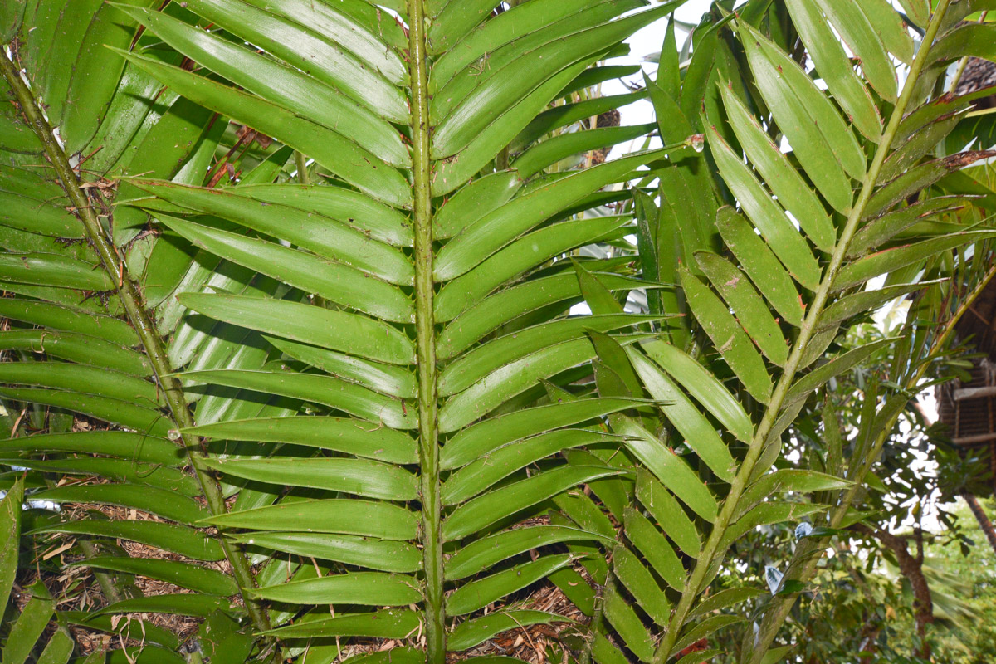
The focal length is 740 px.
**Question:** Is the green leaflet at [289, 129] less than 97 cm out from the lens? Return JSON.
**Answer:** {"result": true}

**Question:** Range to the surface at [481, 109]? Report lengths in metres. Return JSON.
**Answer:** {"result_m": 0.439}

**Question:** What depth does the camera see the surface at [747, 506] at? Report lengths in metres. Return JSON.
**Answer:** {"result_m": 0.470}

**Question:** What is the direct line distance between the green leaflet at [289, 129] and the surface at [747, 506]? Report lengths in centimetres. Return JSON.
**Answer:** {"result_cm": 36.0}

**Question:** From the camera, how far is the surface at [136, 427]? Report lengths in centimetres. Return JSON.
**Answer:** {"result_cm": 50.2}

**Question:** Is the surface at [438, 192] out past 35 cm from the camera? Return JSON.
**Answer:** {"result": true}

